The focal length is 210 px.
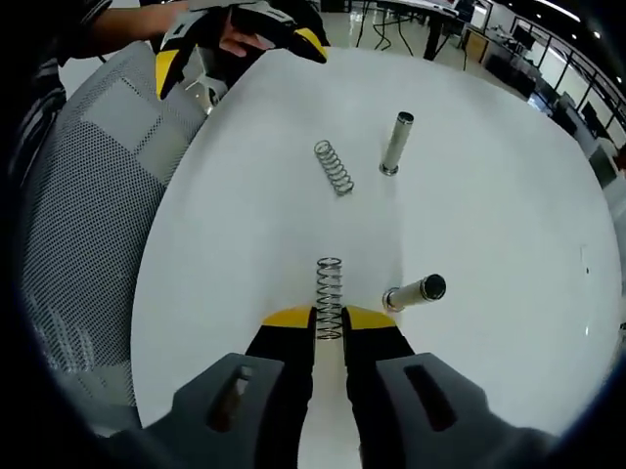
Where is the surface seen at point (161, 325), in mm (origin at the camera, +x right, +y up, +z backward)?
(-124, -78, -110)

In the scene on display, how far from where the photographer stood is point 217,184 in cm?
17.1

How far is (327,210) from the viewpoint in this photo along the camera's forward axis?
6.08 inches

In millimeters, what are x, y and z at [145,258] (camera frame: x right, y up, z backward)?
(-163, -31, -137)

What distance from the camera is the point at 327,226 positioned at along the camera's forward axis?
0.15m

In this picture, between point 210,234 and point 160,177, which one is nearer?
point 210,234

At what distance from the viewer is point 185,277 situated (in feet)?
0.43

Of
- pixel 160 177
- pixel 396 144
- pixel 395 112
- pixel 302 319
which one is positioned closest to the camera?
pixel 302 319

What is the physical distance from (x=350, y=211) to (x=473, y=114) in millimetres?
302

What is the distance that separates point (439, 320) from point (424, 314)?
13 millimetres

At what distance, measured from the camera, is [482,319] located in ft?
0.35

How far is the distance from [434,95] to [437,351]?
0.35m

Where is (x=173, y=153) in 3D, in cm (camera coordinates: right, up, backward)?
(-18.0, 8.7, -19.3)

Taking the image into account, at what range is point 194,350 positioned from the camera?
0.10 metres

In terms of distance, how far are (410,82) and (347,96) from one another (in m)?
0.14

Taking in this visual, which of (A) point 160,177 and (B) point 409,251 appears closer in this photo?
(B) point 409,251

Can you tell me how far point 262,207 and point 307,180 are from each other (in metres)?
0.04

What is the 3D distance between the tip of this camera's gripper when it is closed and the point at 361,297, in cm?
2.6

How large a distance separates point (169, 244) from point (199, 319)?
7.2 centimetres

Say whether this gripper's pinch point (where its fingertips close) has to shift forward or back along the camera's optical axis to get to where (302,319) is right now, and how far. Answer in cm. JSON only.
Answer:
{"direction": "back", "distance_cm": 2.8}

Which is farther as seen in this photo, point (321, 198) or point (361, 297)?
point (321, 198)

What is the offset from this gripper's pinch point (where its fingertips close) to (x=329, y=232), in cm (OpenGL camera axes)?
(0.1, 5.7, -2.1)

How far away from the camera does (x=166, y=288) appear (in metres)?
0.12

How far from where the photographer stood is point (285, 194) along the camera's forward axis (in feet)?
0.53

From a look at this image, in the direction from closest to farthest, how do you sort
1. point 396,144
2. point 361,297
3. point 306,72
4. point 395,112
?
1. point 361,297
2. point 396,144
3. point 395,112
4. point 306,72

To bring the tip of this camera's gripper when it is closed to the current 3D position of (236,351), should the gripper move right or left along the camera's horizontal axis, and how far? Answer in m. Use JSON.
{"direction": "left", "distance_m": 0.059}

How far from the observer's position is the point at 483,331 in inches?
4.05
